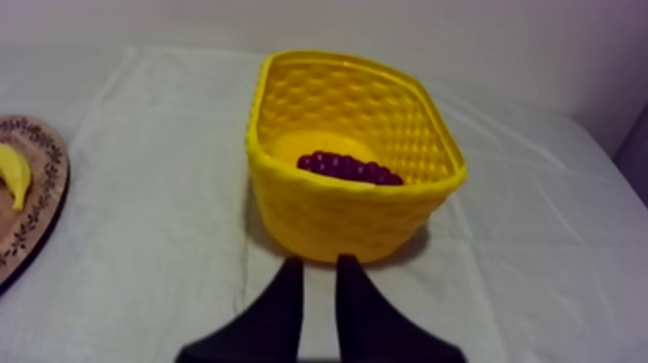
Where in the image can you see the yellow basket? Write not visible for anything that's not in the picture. (337,217)
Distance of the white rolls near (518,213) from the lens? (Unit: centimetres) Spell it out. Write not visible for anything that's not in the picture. not visible
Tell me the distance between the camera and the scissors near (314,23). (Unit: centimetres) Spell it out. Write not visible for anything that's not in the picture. not visible
